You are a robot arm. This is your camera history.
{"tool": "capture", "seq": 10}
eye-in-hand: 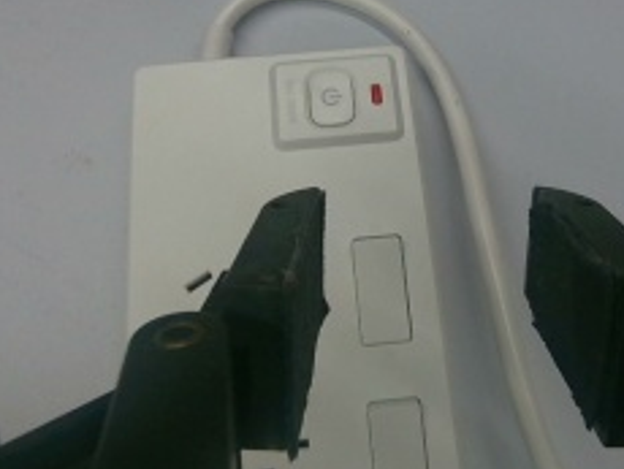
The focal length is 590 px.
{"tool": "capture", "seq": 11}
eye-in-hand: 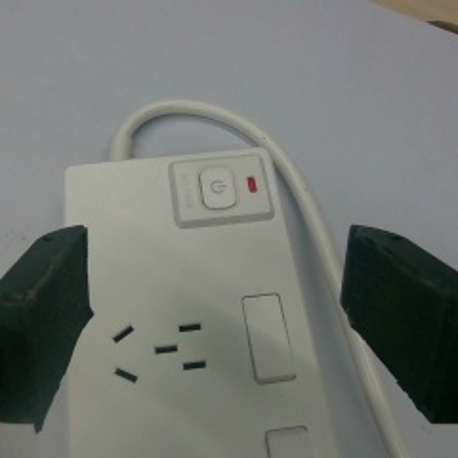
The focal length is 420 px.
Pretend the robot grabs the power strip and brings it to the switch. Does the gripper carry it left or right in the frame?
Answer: right
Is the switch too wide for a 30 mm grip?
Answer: no
